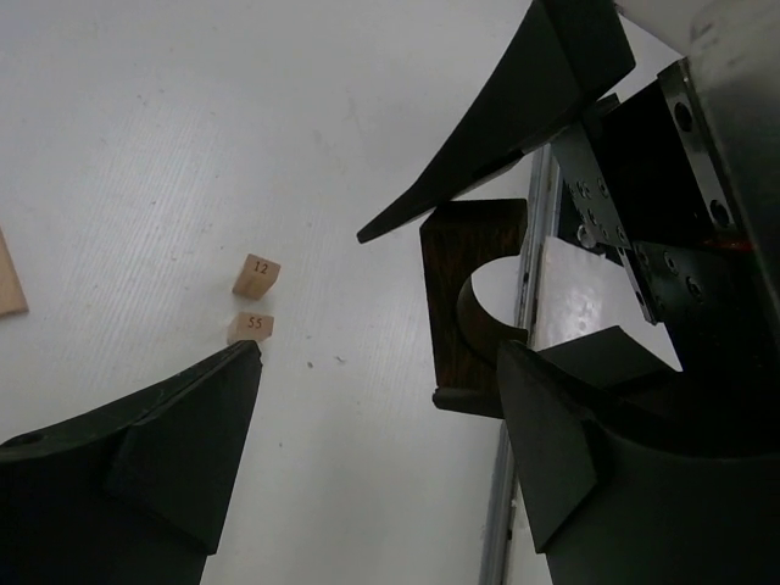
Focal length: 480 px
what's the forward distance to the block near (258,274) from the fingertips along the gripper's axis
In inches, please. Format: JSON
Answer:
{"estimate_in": 5.8}
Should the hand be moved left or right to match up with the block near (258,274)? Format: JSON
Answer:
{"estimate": "left"}
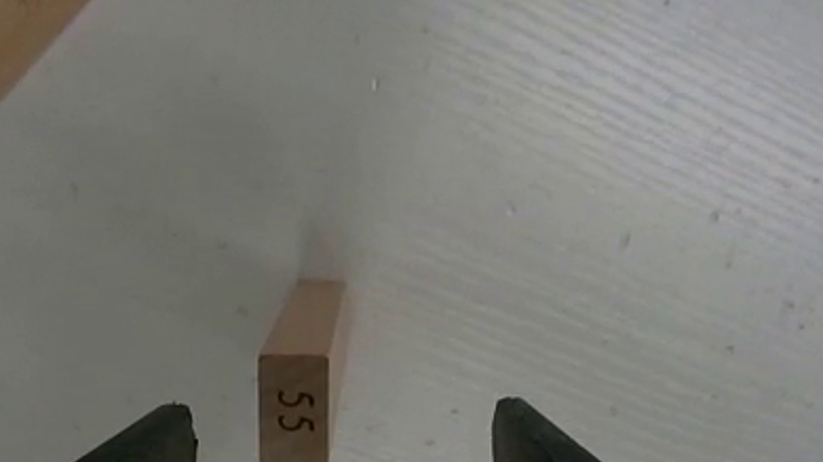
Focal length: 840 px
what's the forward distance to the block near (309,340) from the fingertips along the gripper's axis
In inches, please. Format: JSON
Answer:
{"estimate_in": 1.1}
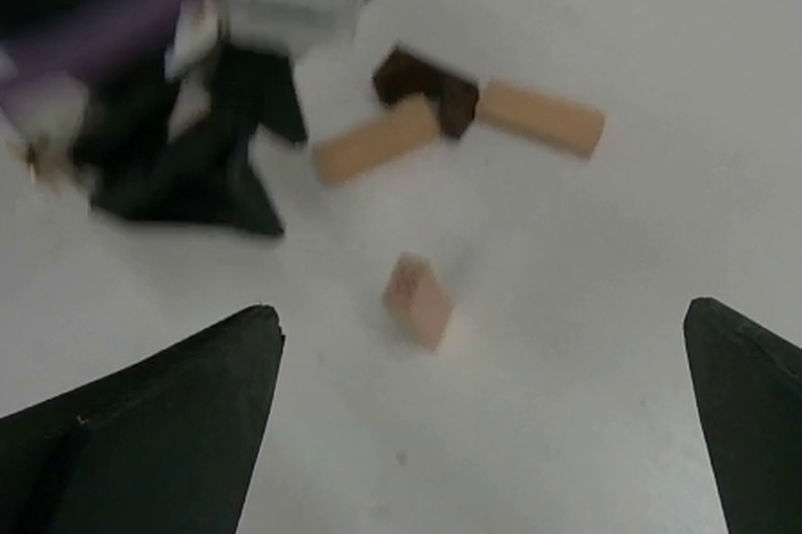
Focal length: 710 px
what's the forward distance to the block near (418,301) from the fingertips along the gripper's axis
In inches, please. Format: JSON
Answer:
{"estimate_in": 4.0}
